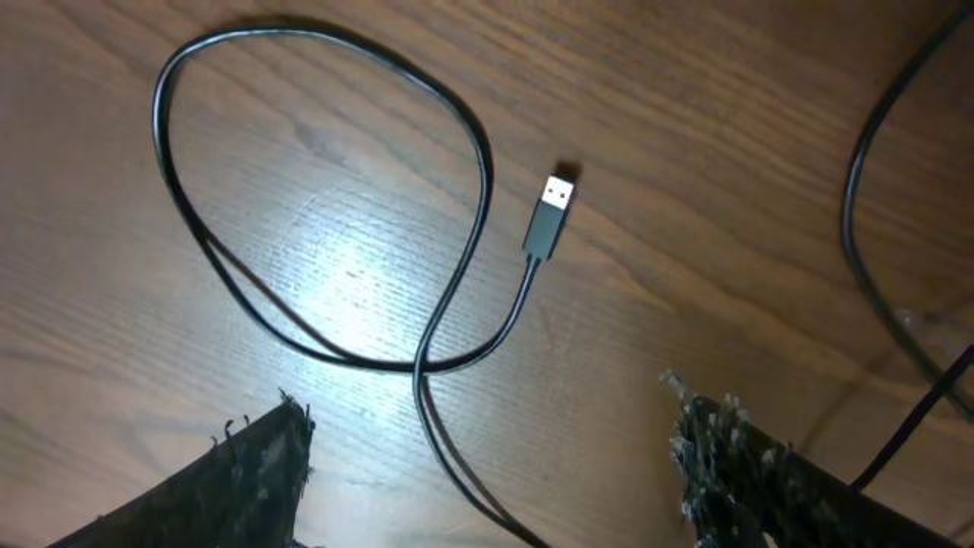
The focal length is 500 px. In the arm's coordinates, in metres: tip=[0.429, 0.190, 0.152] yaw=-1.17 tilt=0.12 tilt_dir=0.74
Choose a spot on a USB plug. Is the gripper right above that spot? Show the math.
USB plug: at (550, 215)
Going straight down, the gripper lands at: (496, 241)
Error right in the picture ~ 0.024 m
Error up in the picture ~ 0.016 m
Picture right, in the arm's axes = (cos(yaw), sin(yaw)) = (cos(-1.17), sin(-1.17)) = (0.390, -0.921)
Picture up, in the arm's axes = (-sin(yaw), cos(yaw)) = (0.921, 0.390)
Move = error right * picture right + error up * picture up = 0.024 * (0.390, -0.921) + 0.016 * (0.921, 0.390) = (0.024, -0.016) m
New position = tip + move = (0.429, 0.190) + (0.024, -0.016) = (0.453, 0.174) m
Distance to move = sqrt(0.024**2 + (-0.016)**2) = 0.029 m
Lined up (within 0.02 m)? 0.029 >= 0.02, so no
